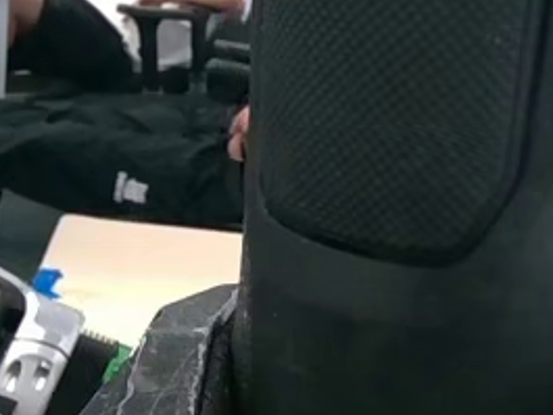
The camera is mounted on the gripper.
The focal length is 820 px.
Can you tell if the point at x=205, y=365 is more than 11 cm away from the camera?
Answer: no
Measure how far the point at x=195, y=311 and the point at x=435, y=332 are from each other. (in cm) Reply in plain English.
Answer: Somewhere around 2.8 cm.
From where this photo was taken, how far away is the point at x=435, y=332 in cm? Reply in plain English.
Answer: The camera is 6.5 cm from the point at x=435, y=332.
